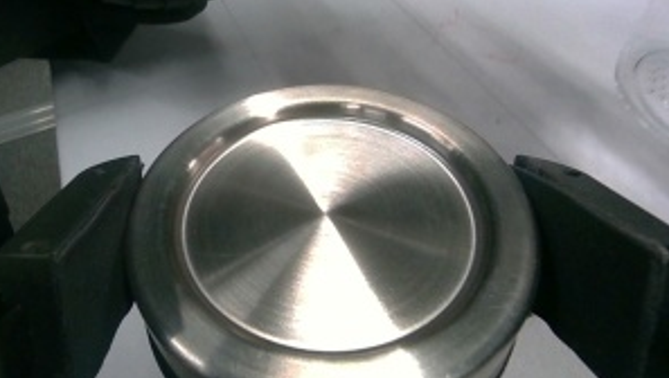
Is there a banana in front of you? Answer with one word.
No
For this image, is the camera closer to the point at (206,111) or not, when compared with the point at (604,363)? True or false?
False.
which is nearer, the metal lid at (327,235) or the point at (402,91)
The metal lid at (327,235).
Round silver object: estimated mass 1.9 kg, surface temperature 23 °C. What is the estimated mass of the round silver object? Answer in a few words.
1.9 kg
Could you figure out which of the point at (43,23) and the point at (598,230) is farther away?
The point at (43,23).
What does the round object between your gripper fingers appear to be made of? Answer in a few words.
Brushed metal, perhaps stainless steel
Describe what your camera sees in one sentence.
A round, shiny silver object with a brushed circular top sits between two dark gripper fingers above a whitish surface.
